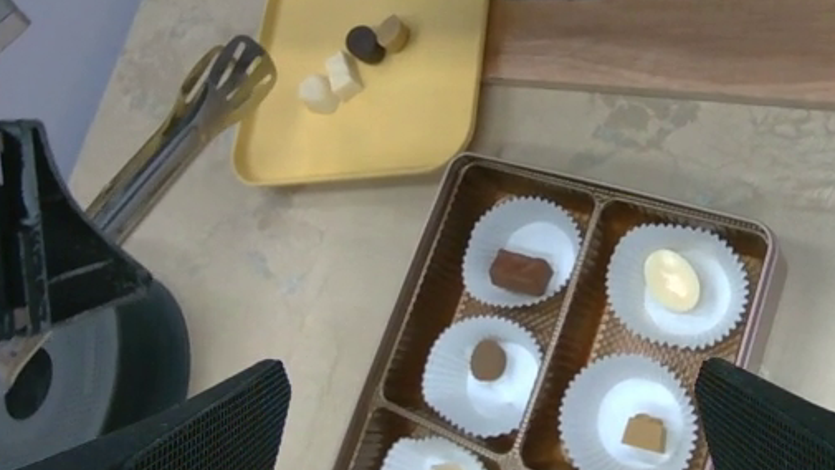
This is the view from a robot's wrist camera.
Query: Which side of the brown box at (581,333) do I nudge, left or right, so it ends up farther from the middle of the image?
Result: left
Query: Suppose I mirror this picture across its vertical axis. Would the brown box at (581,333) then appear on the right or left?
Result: left
